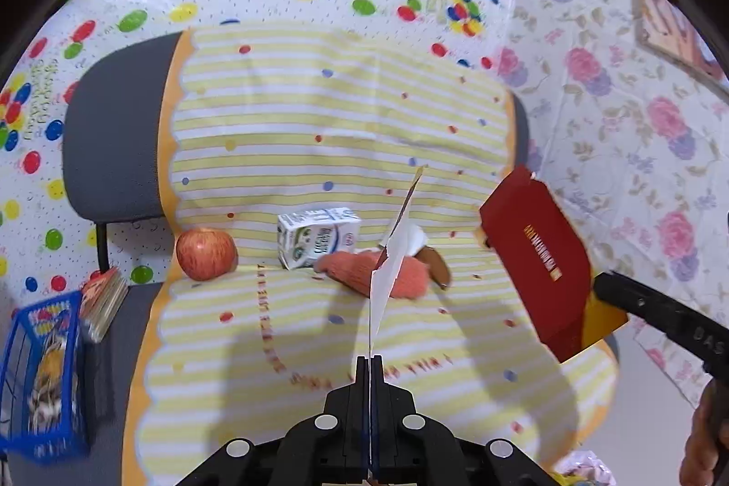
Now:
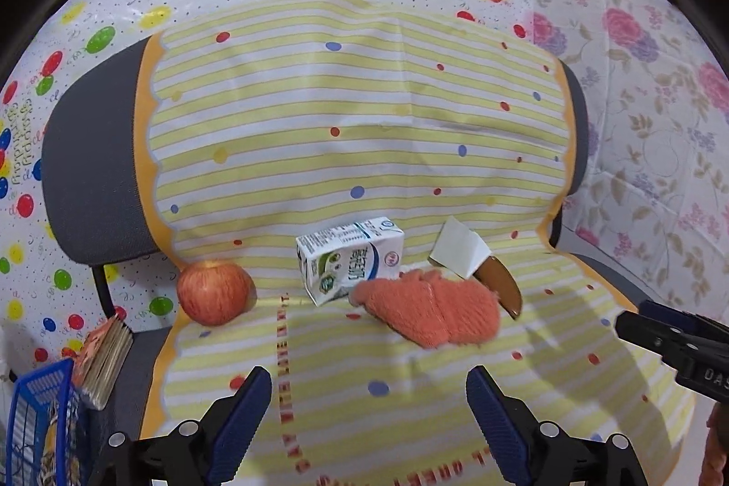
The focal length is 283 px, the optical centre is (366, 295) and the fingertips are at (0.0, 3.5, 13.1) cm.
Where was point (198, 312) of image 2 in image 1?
[194, 267]
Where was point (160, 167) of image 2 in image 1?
[179, 146]
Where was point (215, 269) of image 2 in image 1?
[212, 233]
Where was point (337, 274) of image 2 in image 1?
[306, 246]
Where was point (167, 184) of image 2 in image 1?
[183, 160]
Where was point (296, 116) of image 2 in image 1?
[292, 123]
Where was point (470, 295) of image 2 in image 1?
[406, 265]
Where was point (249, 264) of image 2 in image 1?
[237, 235]
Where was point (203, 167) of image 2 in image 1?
[215, 151]
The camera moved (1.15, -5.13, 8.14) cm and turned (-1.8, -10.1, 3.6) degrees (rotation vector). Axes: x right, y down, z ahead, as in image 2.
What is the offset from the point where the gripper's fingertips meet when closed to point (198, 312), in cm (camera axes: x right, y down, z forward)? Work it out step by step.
In image 1: (194, 267)
Lens distortion: too large to triangulate
Estimated depth ~ 24.6 cm
Right of the camera ~ -16.9 cm
Down from the camera ~ 1.7 cm
Offset = (right, down, depth) - fingertips = (-16.9, 1.7, 24.6) - (0.0, 3.5, 13.1) = (-16.9, -1.8, 11.5) cm
Is that point where the fingertips would close? no
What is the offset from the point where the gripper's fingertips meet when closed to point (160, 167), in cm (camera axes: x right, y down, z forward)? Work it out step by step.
In image 1: (179, 146)
Lens distortion: significant, but it mostly cancels in the depth
Without the rotation = (179, 146) rotated by (1.8, 10.1, -3.6) degrees = (233, 159)
Parallax in x = 233 - 160 = 73 px
Pixels from centre = 233 - 366 = -133 px
Depth = (focal length * move right - pixels from centre * move ahead) / parallax = (283 * 1.15 - (-133) * 8.14) / 73 = (325.45 - (-1082.62)) / 73 = 1408.07 / 73 = 19.3 cm
Right of the camera ~ -19.6 cm
Down from the camera ~ -12.2 cm
Offset = (right, down, depth) - fingertips = (-19.6, -12.2, 19.3) - (0.0, 3.5, 13.1) = (-19.6, -15.7, 6.2) cm
Is that point where the fingertips would close? no
